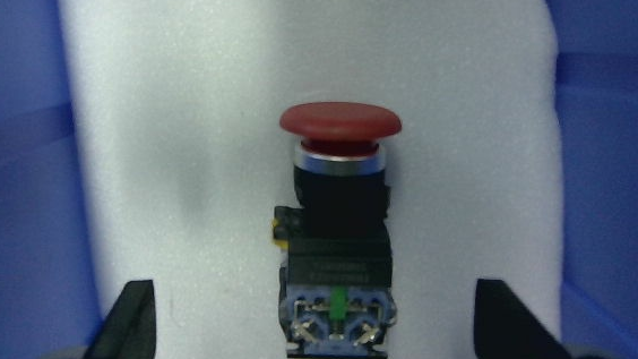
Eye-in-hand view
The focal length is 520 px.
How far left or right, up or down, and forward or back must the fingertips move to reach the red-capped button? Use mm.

6 mm to the right, 50 mm up and 1 mm back

